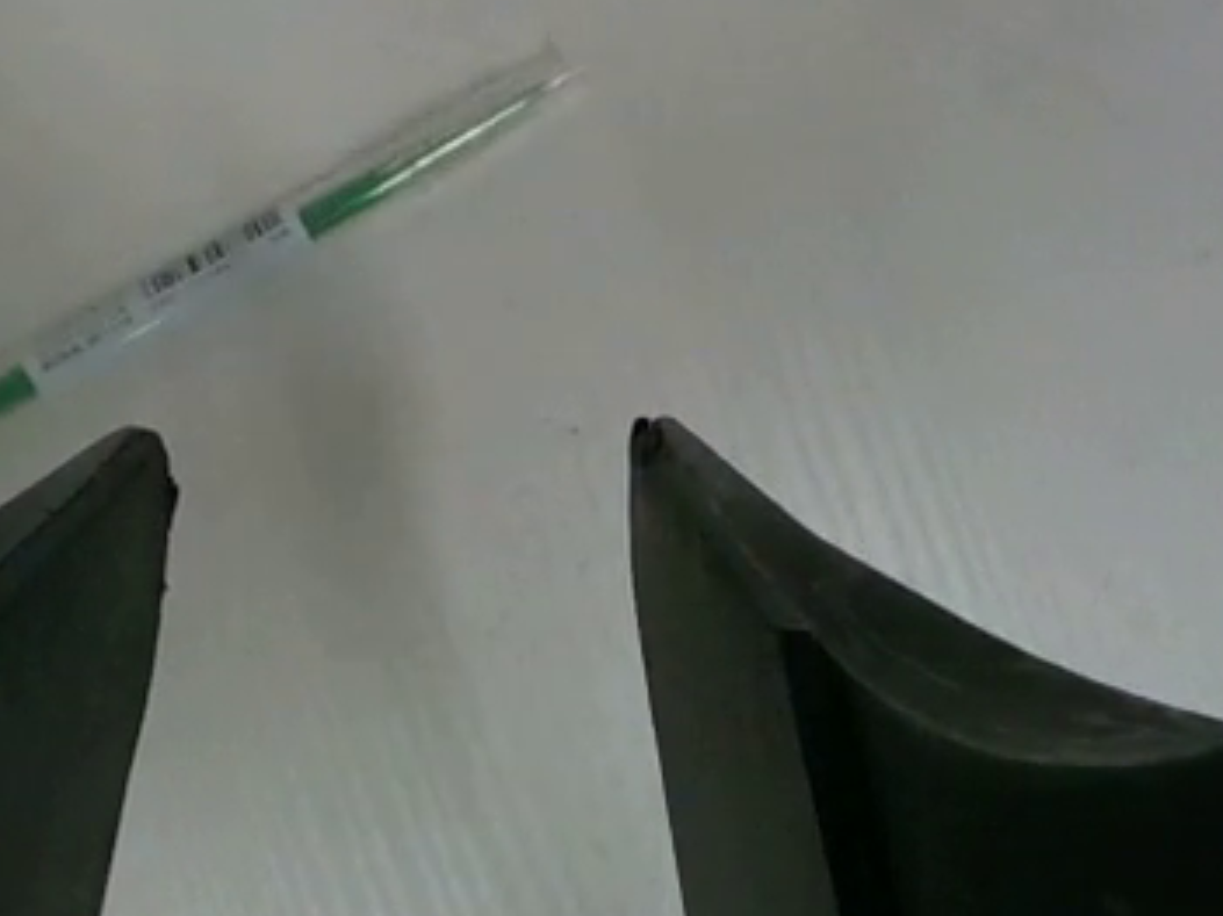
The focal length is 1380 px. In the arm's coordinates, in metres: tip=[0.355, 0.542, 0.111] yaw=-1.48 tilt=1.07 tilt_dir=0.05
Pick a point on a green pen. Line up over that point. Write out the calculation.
Green pen: pixel (465, 123)
Where the gripper would land: (381, 482)
Error right in the picture ≈ 0.014 m
Error up in the picture ≈ 0.058 m
Picture right, in the arm's axes = (cos(yaw), sin(yaw)) = (cos(-1.48), sin(-1.48)) = (0.091, -0.996)
Picture up, in the arm's axes = (-sin(yaw), cos(yaw)) = (0.996, 0.091)
Move = error right · picture right + error up · picture up = 0.014 · (0.091, -0.996) + 0.058 · (0.996, 0.091) = (0.059, -0.009) m
New position = tip + move = (0.355, 0.542) + (0.059, -0.009) = (0.414, 0.533) m
Length of the move = √(0.059² + (-0.009)²) = 0.060 m
Lined up before the move (within 0.02 m)? 0.060 ≥ 0.02, so no
